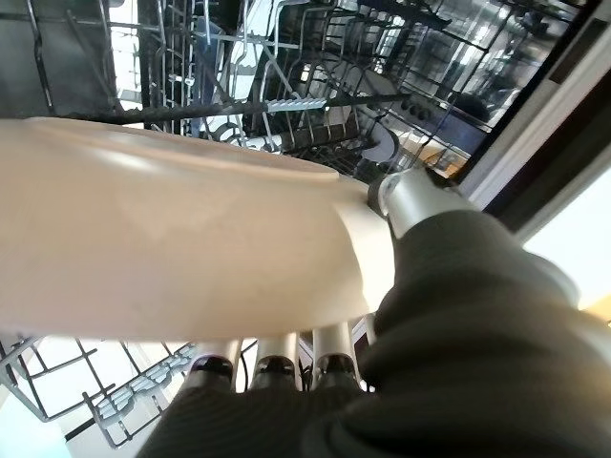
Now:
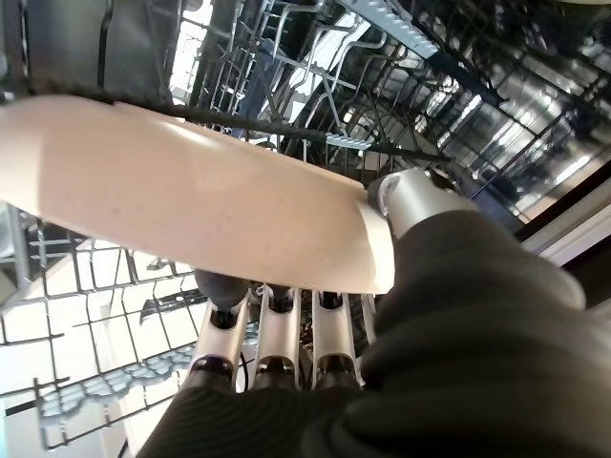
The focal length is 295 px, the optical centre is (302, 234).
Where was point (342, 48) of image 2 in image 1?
[274, 10]
